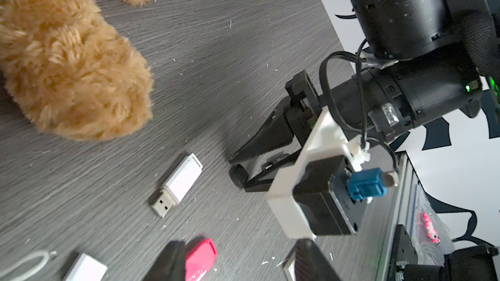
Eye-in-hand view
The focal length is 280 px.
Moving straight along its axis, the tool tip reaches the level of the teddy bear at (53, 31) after 6.9 centimeters.
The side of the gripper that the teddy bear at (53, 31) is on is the left.
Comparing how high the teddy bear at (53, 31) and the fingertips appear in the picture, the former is higher.
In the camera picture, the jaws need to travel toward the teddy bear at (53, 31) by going up.
